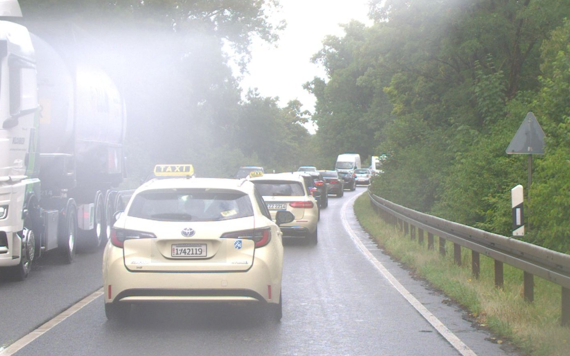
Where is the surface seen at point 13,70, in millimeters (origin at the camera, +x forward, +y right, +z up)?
(20653, -4014, 1585)

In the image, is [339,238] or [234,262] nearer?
[234,262]

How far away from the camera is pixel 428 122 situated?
69.0 meters

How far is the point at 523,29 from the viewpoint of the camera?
146 ft

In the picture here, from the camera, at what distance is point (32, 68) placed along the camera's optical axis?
62.3 feet

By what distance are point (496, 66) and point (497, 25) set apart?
3048 mm

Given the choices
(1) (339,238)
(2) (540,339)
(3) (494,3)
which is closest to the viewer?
(2) (540,339)

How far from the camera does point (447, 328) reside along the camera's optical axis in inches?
541

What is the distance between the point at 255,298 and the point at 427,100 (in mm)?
60071

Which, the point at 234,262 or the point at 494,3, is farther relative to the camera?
the point at 494,3

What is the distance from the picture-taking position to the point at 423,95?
70932mm

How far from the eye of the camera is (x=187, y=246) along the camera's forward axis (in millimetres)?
12771

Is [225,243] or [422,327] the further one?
[422,327]

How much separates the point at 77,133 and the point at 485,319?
10.4 meters

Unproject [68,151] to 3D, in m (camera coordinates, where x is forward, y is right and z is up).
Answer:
(22.96, -3.55, 0.43)

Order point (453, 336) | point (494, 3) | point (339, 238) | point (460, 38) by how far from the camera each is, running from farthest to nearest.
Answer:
point (494, 3), point (460, 38), point (339, 238), point (453, 336)

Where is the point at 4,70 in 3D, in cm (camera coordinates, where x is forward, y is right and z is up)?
(2070, -416, 159)

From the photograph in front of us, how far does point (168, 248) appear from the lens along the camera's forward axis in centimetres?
1279

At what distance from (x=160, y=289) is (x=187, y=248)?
1.47ft

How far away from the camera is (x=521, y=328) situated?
12.8 m

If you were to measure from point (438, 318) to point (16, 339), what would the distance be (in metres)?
4.57

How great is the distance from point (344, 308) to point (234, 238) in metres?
3.09

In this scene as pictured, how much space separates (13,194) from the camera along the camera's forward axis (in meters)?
18.6
